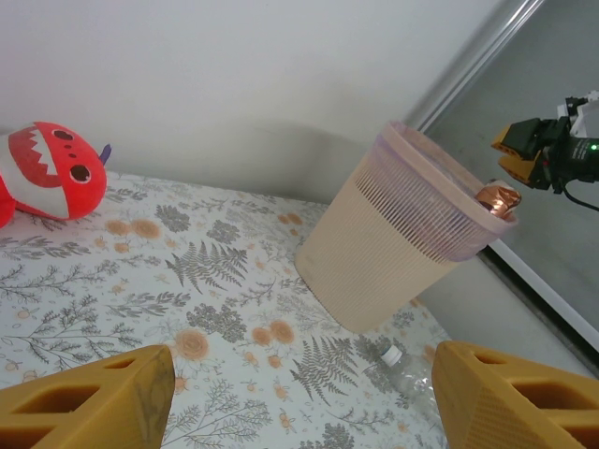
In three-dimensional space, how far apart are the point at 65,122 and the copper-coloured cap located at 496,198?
~65.2 centimetres.
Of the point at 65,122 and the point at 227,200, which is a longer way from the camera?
The point at 227,200.
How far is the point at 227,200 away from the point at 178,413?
~42.5 centimetres.
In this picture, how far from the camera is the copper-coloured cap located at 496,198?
~53.7 centimetres.
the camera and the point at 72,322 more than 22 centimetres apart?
Yes.
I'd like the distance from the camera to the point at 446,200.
~49.3 centimetres.
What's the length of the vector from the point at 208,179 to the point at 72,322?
~44.6 centimetres.
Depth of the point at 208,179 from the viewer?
~77.9 centimetres.
